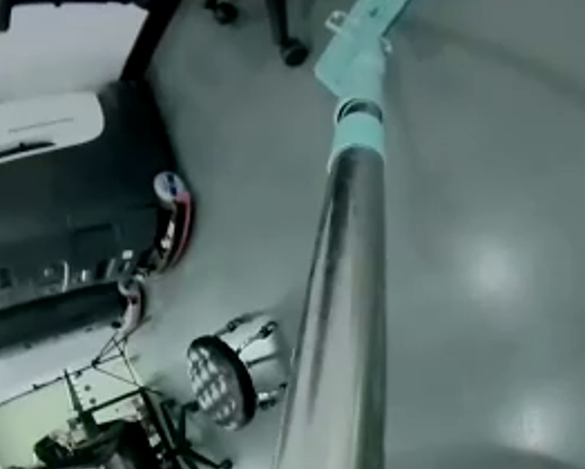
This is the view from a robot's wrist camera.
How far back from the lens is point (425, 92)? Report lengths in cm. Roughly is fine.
Point (425, 92) sits about 68 cm away.
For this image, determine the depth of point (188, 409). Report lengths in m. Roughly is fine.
Point (188, 409) sits about 1.65 m away.
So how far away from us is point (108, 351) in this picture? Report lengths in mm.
It's roughly 2015 mm from the lens.
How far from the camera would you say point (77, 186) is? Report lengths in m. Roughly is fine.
1.10 m, roughly.
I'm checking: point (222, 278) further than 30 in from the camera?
yes
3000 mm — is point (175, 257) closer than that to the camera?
yes
